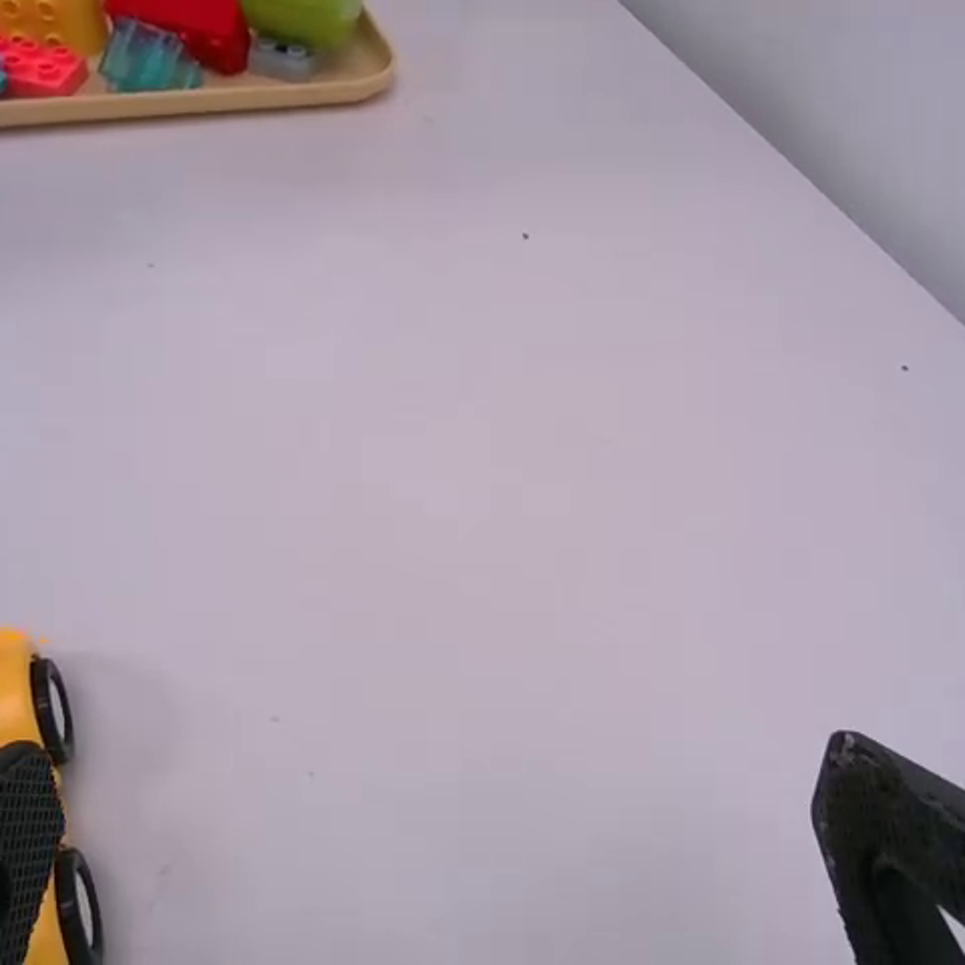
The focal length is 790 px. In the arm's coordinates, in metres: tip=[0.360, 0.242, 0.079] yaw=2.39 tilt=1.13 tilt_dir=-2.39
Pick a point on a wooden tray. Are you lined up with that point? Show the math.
Wooden tray: at (356, 75)
Spot straight below the gripper: (373, 941)
Offset right in the picture ≈ -0.027 m
Offset up in the picture ≈ 0.403 m
Picture right, in the arm's axes = (cos(yaw), sin(yaw)) = (cos(2.39), sin(2.39)) = (-0.731, 0.683)
Picture up, in the arm's axes = (-sin(yaw), cos(yaw)) = (-0.683, -0.731)
Move = offset right × picture right + offset up × picture up = -0.027 × (-0.731, 0.683) + 0.403 × (-0.683, -0.731) = (-0.256, -0.313) m
Goal = tip + move = (0.360, 0.242) + (-0.256, -0.313) = (0.104, -0.071) m
Length of the move = √((-0.256)² + (-0.313)²) = 0.404 m
Lined up (within 0.02 m)? 0.404 ≥ 0.02, so no
